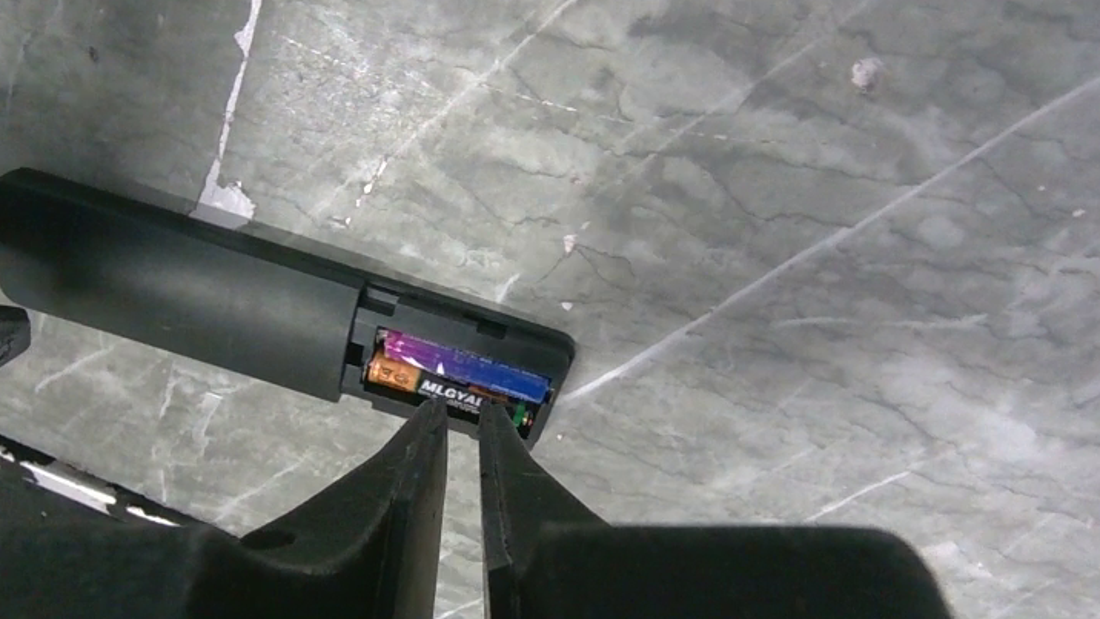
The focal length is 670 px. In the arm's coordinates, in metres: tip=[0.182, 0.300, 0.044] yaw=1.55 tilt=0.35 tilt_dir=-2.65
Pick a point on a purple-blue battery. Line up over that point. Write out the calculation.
Purple-blue battery: at (458, 364)
Spot straight below the gripper: (479, 357)
Gap right in the picture ≈ -0.006 m
Gap up in the picture ≈ -0.003 m
Picture right, in the arm's axes = (cos(yaw), sin(yaw)) = (cos(1.55), sin(1.55)) = (0.021, 1.000)
Picture up, in the arm's axes = (-sin(yaw), cos(yaw)) = (-1.000, 0.021)
Move = gap right × picture right + gap up × picture up = -0.006 × (0.021, 1.000) + (-0.003) × (-1.000, 0.021) = (0.003, -0.006) m
Target = tip + move = (0.182, 0.300) + (0.003, -0.006) = (0.185, 0.294) m
Length of the move = √(0.003² + (-0.006)²) = 0.007 m
Lined up already (within 0.02 m)? 0.007 < 0.02, so yes
